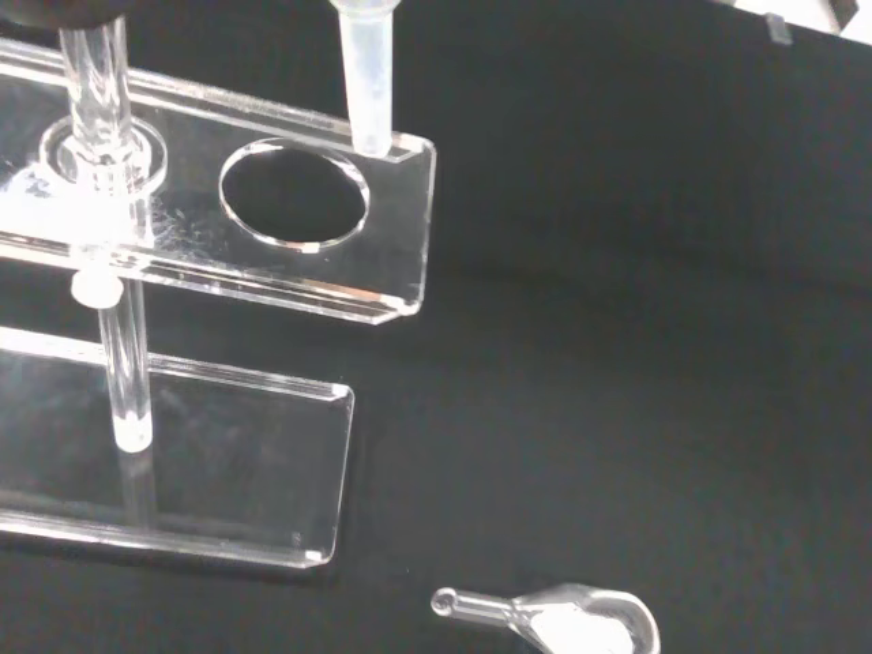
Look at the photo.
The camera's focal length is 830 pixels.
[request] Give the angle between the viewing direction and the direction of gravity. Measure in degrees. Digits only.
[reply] 38
